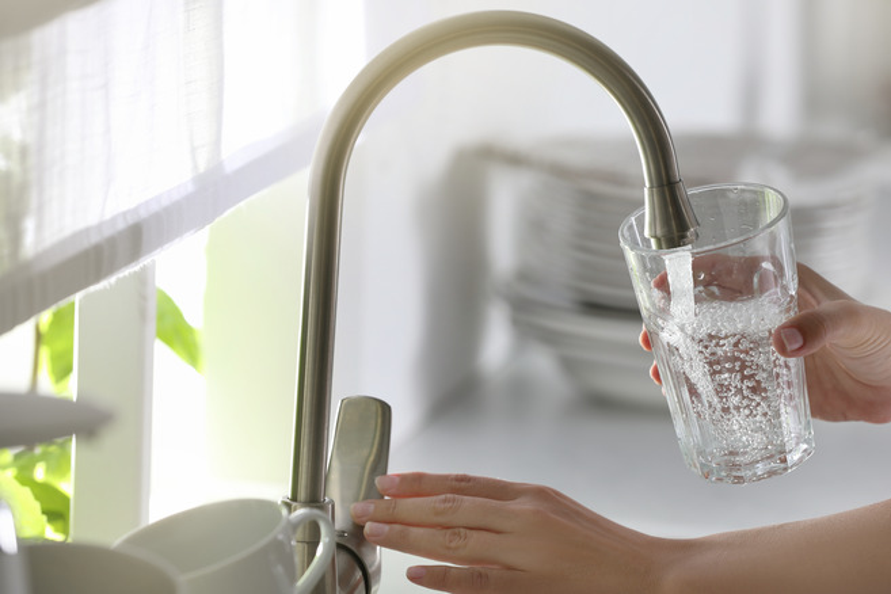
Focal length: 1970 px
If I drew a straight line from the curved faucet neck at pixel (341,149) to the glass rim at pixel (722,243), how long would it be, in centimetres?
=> 18.4 centimetres
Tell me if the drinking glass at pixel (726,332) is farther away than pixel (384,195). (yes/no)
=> no
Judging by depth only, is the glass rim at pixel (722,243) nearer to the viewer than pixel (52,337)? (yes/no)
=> yes
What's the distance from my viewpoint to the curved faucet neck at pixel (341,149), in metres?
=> 0.931 metres
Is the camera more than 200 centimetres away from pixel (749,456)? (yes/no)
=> no
